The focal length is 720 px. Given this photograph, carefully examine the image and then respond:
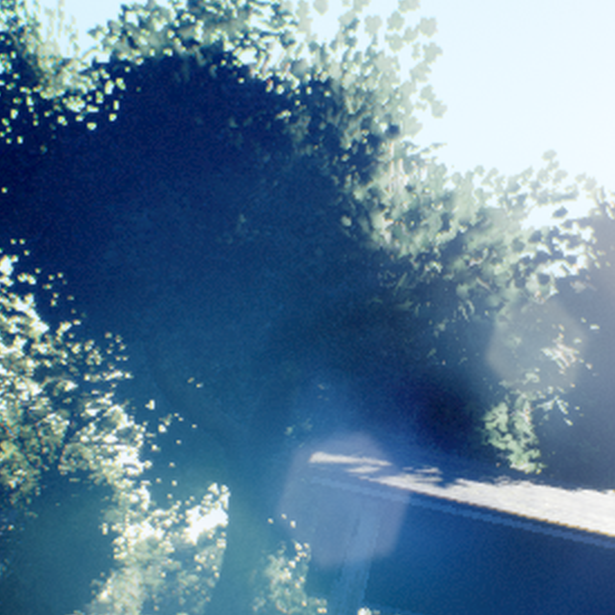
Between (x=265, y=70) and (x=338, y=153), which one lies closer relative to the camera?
(x=265, y=70)

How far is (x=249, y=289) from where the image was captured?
80.1 feet

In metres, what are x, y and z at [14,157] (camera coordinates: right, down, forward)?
(-10.72, -5.40, 31.53)

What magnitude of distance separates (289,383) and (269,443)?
2.96 meters

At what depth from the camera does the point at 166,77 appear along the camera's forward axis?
26.0m

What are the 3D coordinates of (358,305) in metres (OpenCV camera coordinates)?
(2.22, 0.00, 29.00)

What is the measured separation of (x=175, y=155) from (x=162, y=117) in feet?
3.66

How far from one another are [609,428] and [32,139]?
24.7 metres

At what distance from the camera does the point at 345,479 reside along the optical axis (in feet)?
21.2

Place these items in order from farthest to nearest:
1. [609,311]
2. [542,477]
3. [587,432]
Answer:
[609,311] → [587,432] → [542,477]

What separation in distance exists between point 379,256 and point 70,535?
588 inches

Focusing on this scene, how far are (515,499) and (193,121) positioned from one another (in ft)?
65.4

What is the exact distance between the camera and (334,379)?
99.5ft

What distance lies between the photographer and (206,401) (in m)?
24.6

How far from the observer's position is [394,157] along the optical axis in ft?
91.1

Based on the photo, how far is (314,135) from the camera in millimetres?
26727

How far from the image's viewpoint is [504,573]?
9185 mm

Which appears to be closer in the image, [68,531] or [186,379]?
[68,531]

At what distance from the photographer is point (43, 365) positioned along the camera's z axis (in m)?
46.9

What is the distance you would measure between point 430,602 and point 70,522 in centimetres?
1279

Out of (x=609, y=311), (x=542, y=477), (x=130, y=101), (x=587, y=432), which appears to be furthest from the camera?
(x=130, y=101)

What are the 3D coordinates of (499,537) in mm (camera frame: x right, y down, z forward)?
(2100, 2518, 7346)
